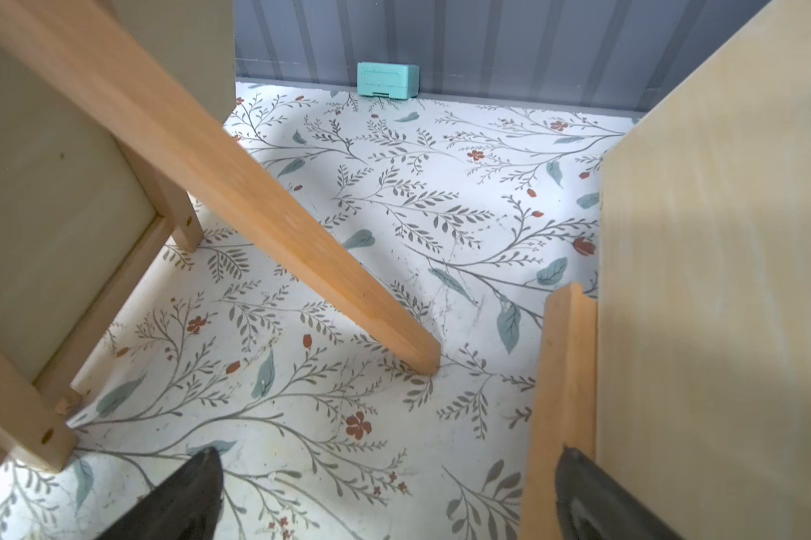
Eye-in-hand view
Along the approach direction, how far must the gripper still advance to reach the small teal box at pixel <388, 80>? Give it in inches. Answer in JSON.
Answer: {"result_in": 13.7}
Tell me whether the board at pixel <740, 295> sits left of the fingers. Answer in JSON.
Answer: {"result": false}
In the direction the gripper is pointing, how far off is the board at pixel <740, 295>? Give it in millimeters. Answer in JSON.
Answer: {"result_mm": 33}
